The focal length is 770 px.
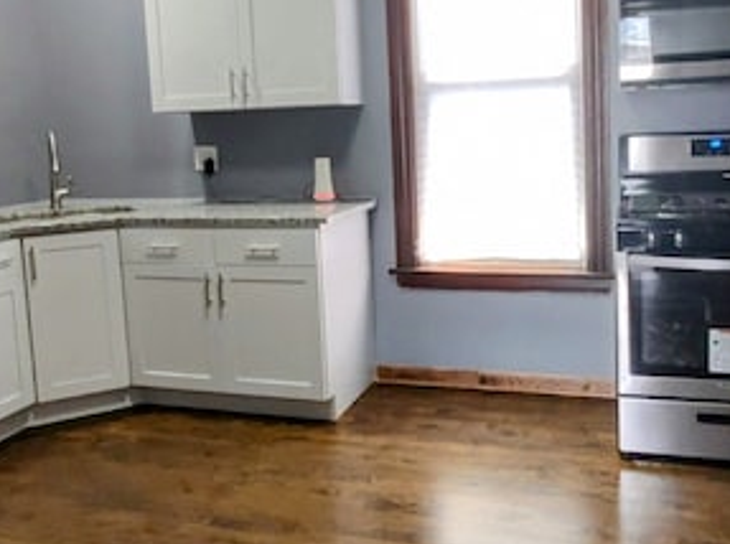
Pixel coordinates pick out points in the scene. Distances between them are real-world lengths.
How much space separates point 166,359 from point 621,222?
2.10m

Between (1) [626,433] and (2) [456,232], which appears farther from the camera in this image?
(2) [456,232]

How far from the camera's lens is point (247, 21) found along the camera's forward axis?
3480mm

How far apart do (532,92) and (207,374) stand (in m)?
1.95

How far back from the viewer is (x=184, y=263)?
3.51 m

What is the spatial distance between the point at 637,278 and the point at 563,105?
95 centimetres

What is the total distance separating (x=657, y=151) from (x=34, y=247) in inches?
107

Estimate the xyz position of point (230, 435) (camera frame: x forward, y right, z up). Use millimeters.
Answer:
(3425, -571, -685)

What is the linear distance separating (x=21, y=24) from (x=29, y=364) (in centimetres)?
189

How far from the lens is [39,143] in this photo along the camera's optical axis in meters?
4.30

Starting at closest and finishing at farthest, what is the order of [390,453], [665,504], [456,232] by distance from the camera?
1. [665,504]
2. [390,453]
3. [456,232]

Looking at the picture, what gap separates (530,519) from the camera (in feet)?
8.48

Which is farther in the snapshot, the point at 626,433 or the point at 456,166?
the point at 456,166

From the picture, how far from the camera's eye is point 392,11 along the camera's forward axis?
11.6 ft

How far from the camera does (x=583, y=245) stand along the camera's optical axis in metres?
3.48

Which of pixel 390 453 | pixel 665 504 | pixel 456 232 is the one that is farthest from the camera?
pixel 456 232

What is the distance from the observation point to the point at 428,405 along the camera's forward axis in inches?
143

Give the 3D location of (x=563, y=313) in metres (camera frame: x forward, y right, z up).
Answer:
(3.57, 0.92, -0.18)

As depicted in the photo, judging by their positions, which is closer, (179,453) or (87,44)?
(179,453)

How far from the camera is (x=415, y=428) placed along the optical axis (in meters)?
3.38

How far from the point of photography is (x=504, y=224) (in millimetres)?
3613

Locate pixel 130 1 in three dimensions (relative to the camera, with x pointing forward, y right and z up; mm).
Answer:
(4010, -1229, 1437)

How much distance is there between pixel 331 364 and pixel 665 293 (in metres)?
1.42
